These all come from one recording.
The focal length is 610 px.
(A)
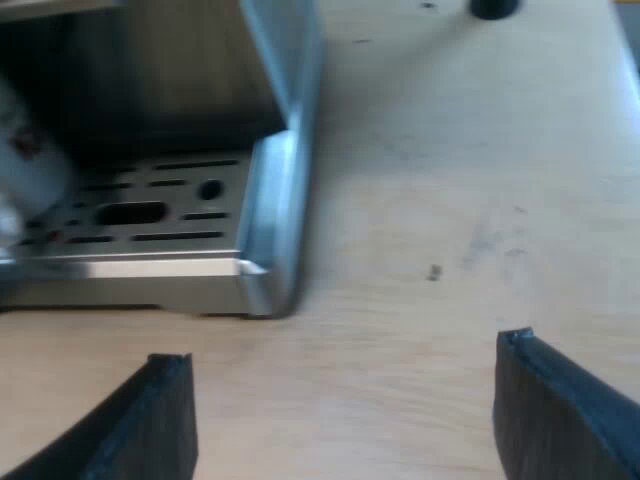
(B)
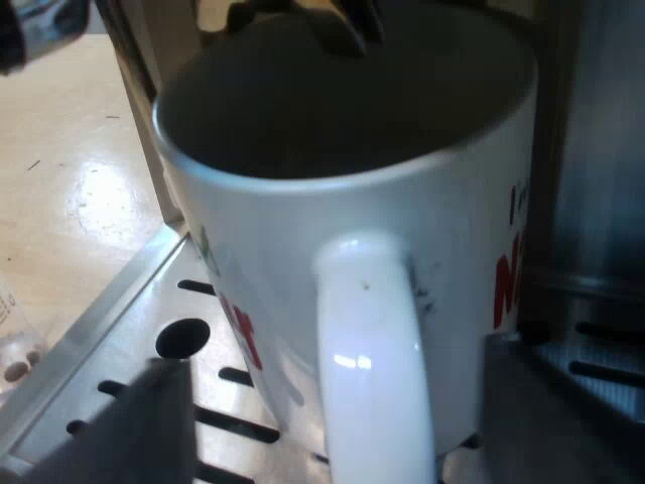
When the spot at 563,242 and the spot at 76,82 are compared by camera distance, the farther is the spot at 76,82.
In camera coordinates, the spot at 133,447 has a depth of 0.085 m.
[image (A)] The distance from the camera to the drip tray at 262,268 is 0.387 m.
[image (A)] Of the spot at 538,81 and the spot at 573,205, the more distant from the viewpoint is the spot at 538,81.
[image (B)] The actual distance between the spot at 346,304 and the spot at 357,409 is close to 0.018 m.
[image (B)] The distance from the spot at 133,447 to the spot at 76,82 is 0.507 m.
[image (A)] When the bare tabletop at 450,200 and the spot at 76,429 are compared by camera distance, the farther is the bare tabletop at 450,200.
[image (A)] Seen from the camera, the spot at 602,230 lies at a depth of 0.412 m.
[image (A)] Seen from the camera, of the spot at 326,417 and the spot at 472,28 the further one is the spot at 472,28.
